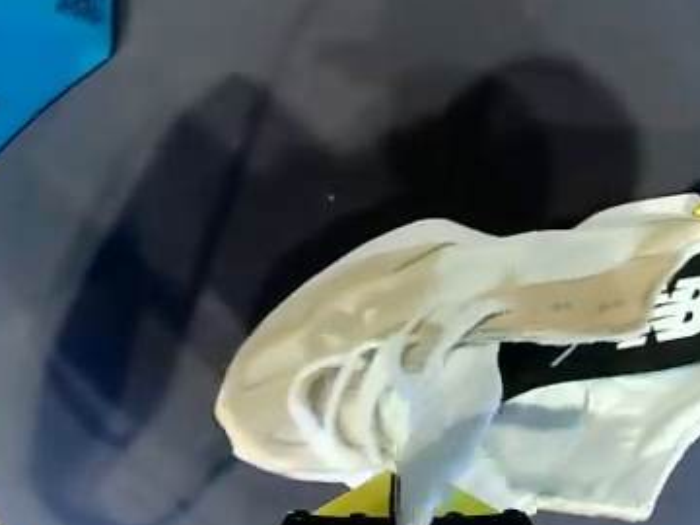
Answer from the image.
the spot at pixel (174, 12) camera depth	8.3 in
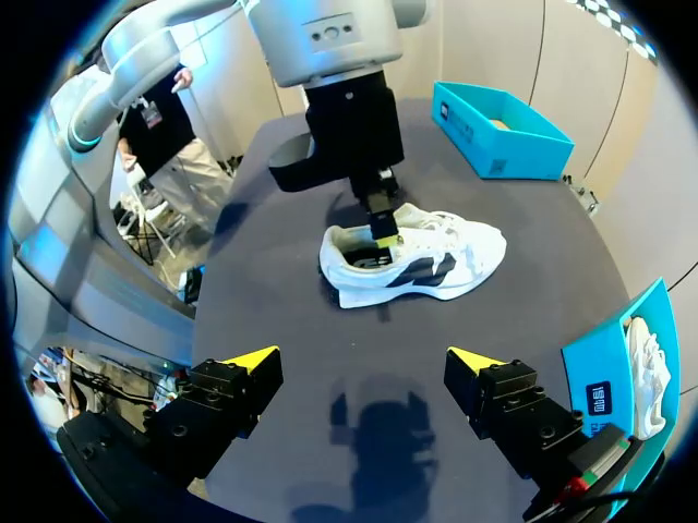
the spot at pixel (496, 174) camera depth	17.8 in
